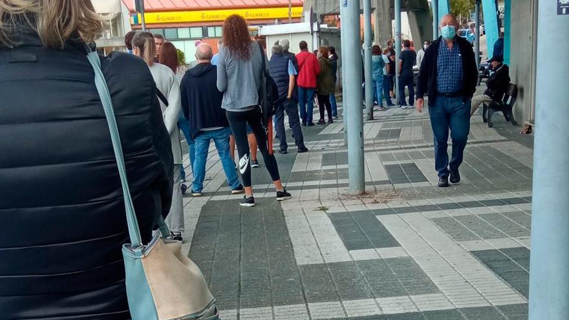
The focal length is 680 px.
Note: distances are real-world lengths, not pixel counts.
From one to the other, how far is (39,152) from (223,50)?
18.4ft

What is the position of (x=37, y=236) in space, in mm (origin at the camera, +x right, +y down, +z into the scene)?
(-677, 209, 1879)

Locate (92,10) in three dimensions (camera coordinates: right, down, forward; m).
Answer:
(-0.56, -0.44, 2.01)

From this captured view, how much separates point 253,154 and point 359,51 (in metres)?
2.90

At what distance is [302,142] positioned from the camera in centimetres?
1174

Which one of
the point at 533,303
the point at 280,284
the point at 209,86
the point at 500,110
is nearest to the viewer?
the point at 533,303

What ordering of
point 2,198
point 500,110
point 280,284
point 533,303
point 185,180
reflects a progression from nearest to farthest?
1. point 2,198
2. point 533,303
3. point 280,284
4. point 185,180
5. point 500,110

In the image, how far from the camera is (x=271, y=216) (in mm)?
6930

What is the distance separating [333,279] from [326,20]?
41299 mm

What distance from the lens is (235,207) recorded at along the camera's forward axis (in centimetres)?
750

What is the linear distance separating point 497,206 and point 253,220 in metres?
2.40

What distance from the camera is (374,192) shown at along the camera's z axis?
7820 mm

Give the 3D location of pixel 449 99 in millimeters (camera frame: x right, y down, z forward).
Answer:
(1878, -691, 7781)

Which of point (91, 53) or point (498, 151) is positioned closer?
point (91, 53)

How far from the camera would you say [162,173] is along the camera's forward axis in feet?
6.89

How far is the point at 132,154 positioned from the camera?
6.40ft

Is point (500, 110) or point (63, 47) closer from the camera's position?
point (63, 47)

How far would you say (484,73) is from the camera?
27625 millimetres

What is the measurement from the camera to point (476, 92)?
806 inches

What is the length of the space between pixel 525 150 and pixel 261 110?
14.6ft

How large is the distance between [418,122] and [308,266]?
10308mm

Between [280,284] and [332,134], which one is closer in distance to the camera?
[280,284]

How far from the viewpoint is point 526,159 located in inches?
359
